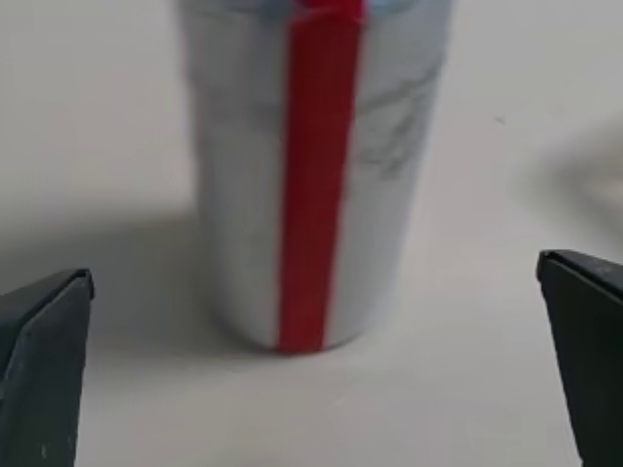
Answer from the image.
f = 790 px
- How far do you reckon the spot at <618, 302> is from the spot at <56, 260>?
[A] 25.7 inches
[B] 3.0 inches
[C] 12.6 inches
[D] 6.2 inches
- D
- Which is the far one, the spot at <2, 22> or the spot at <546, 234>?
[A] the spot at <546, 234>
[B] the spot at <2, 22>
- B
- What's nearer the camera in this picture, the spot at <368, 36> or the spot at <98, 80>?
[A] the spot at <98, 80>
[B] the spot at <368, 36>
- B
- What is the distance between the spot at <98, 80> and the spot at <368, 36>, measured point to point?
[A] 4.8 inches
[B] 6.8 inches
- B
- Which of the spot at <618, 302> and the spot at <56, 260> is at the greater distance from the camera?
[A] the spot at <56, 260>
[B] the spot at <618, 302>
- A
